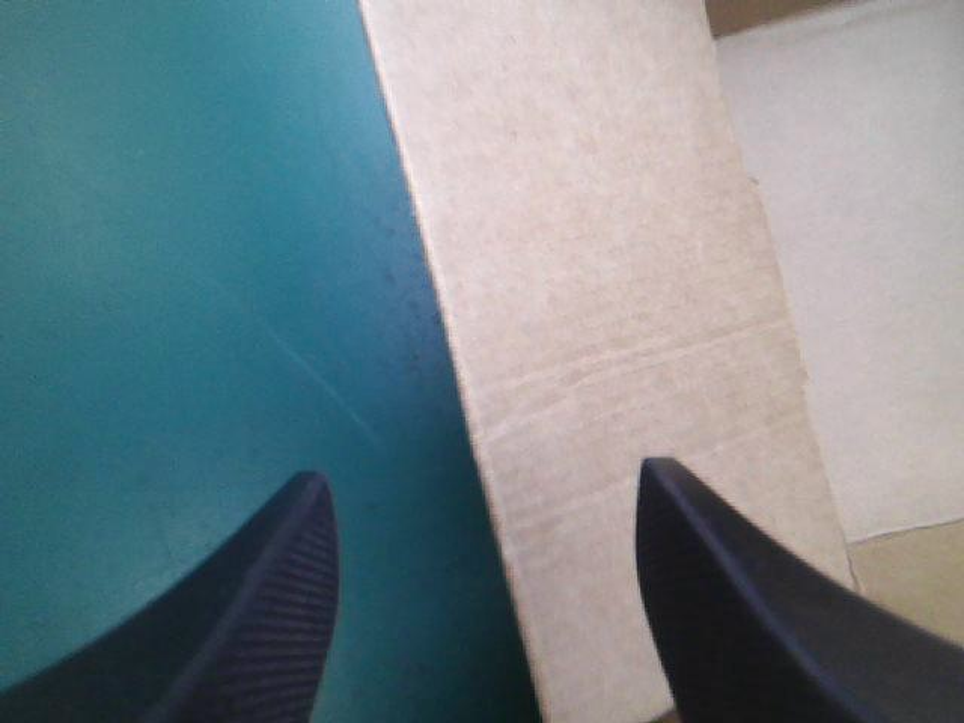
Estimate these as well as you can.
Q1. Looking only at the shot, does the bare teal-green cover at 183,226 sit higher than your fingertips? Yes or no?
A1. Yes.

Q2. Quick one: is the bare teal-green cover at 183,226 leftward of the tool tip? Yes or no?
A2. Yes.

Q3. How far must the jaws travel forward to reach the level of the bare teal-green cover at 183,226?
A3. ~16.8 cm.

